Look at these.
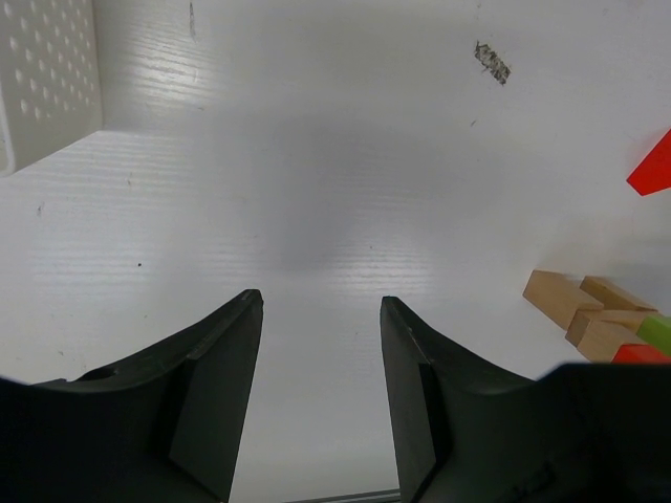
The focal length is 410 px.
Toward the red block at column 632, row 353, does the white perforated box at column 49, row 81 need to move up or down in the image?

down

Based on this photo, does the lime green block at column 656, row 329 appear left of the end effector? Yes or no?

no

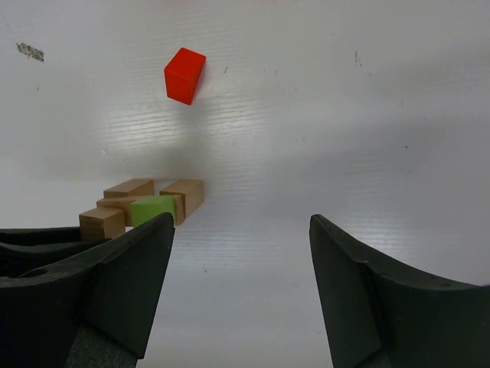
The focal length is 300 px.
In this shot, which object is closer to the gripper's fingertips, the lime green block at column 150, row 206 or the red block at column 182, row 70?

the lime green block

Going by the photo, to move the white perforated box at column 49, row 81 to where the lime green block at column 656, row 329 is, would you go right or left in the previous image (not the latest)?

right

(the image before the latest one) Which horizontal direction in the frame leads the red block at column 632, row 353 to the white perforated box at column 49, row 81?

left

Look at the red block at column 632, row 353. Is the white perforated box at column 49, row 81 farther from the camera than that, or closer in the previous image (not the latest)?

closer

